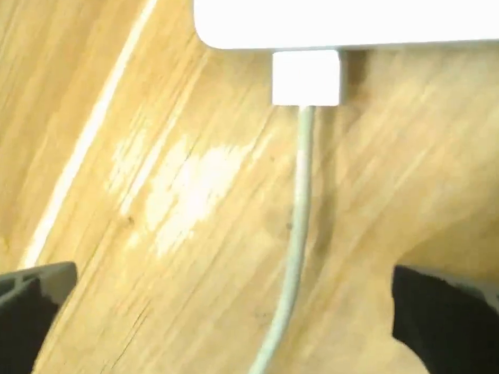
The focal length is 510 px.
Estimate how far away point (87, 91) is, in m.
0.171
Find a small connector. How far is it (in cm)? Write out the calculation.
Location: (309, 78)
Endpoints: (272, 77), (342, 77)
Span in the image = 342 − 272 = 70 px
True span ≈ 1.6 cm
Distance from the camera = focal length × true span ÷ span in the image = 510 × 1.6 ÷ 70 = 11.7 cm
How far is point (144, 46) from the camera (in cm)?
15.6
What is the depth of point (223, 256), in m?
0.145
